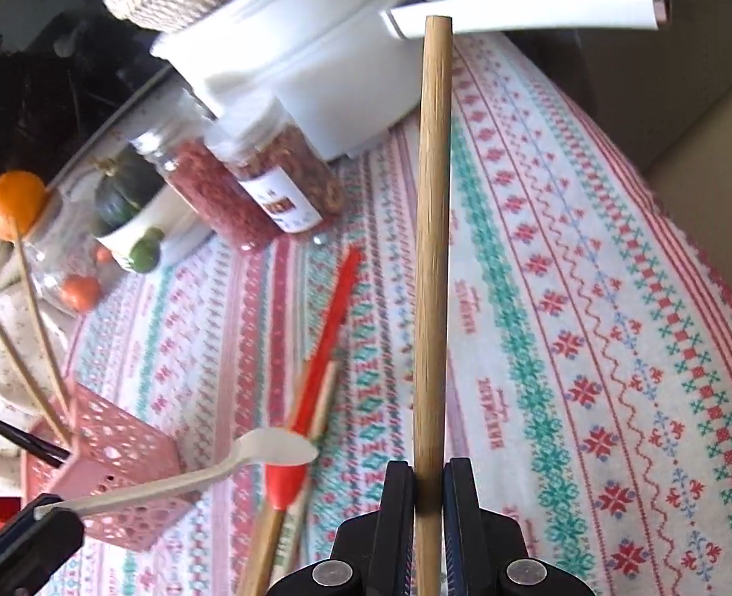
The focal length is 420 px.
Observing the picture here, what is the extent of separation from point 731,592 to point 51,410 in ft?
1.138

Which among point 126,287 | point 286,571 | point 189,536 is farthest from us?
point 126,287

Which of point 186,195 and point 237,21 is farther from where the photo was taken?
point 186,195

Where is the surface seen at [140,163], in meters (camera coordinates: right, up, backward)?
(-0.229, 0.137, -0.450)

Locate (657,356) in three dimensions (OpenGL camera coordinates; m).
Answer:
(0.142, -0.027, -0.211)

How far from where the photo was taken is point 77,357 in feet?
1.652

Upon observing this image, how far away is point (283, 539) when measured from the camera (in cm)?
25.6

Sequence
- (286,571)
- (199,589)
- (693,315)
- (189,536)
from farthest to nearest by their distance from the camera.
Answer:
1. (189,536)
2. (199,589)
3. (286,571)
4. (693,315)

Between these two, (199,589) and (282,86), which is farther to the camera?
(282,86)

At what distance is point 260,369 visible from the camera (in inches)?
13.70

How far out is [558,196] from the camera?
30.3cm

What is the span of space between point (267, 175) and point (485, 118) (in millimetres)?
186

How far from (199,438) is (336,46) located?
1.018ft

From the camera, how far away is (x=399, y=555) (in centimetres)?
7.3

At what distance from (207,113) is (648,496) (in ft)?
1.382

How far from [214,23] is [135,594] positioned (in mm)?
421

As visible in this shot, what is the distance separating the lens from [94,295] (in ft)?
1.769

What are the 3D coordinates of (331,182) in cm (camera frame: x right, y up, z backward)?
(-2.7, 8.8, -37.0)

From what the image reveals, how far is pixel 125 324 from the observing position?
0.482m

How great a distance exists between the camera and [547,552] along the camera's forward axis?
0.188 meters

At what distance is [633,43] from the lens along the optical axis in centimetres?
47.2

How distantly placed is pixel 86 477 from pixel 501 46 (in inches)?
19.89
